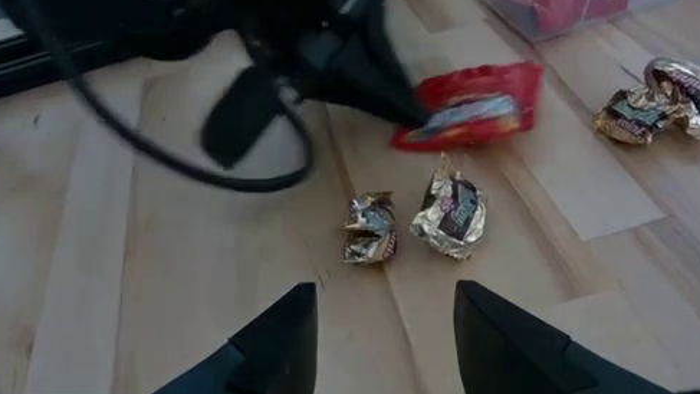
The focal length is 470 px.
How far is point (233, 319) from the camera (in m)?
0.227
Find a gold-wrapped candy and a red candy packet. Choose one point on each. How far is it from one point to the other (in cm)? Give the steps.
Gold-wrapped candy: pixel (449, 223), depth ≈ 21.8 cm
Red candy packet: pixel (480, 98), depth ≈ 26.3 cm
Difference in the image plane ≈ 7.6 cm
Depth difference = 26.3 - 21.8 = 4.5 cm
Straight-line distance = sqrt(difference in the image plane^2 + depth difference^2) = sqrt(7.6^2 + 4.5^2) = 8.8 cm
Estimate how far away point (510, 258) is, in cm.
22.0
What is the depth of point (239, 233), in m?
0.262
